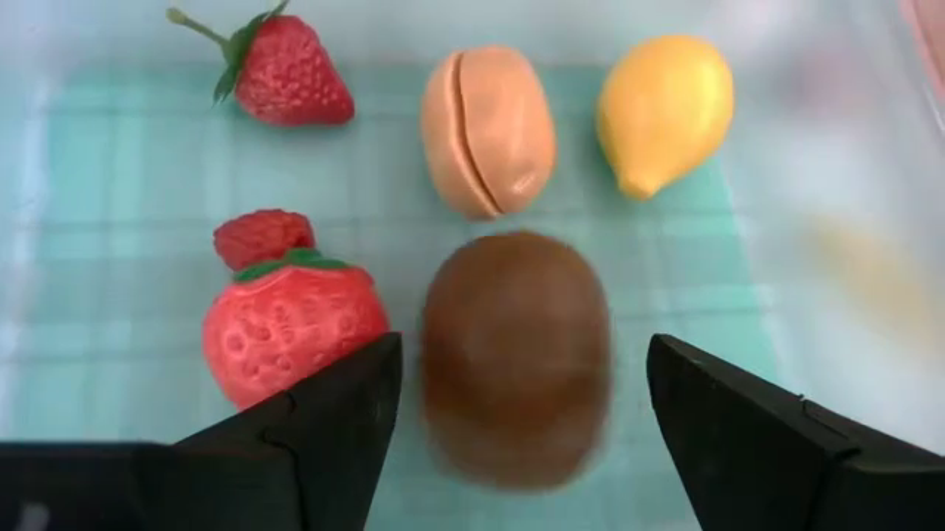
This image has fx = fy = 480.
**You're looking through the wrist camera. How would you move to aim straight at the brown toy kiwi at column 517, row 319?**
0.001 m left / 0.008 m up

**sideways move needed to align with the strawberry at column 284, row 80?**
0.066 m left

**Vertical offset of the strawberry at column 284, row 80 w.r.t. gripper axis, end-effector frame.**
0.060 m up

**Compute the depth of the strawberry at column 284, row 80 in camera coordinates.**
roughly 0.138 m

